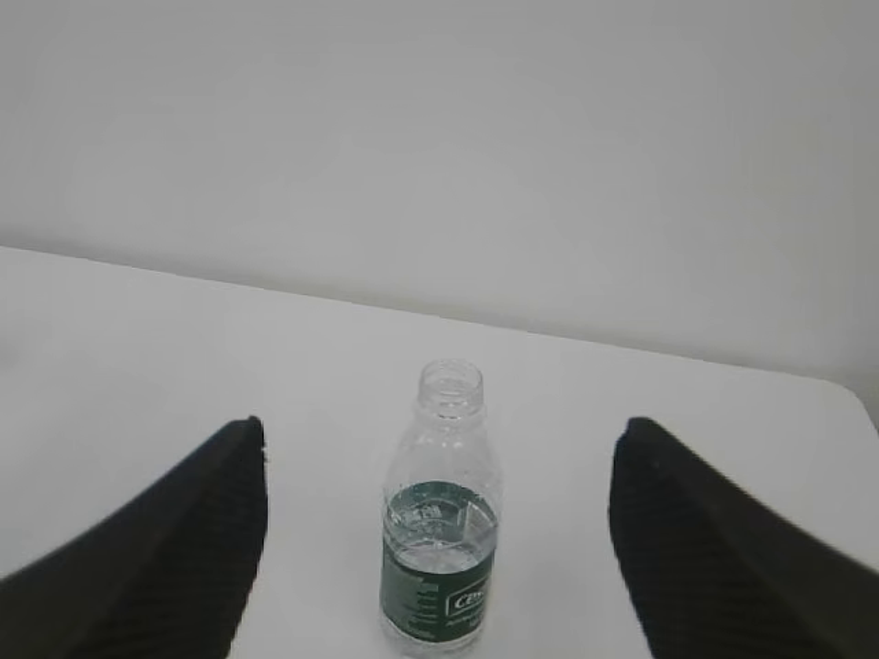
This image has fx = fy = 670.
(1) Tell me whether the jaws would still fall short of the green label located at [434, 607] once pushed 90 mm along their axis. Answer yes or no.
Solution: Yes.
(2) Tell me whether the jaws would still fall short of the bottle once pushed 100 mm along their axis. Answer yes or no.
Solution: Yes.
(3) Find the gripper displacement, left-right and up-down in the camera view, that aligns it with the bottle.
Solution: 6 mm right, then 134 mm down.
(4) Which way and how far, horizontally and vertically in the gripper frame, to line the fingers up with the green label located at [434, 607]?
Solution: 1 mm right, then 203 mm down.
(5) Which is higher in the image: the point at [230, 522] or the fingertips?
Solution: The fingertips.
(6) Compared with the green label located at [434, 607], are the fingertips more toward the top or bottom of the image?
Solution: Top.
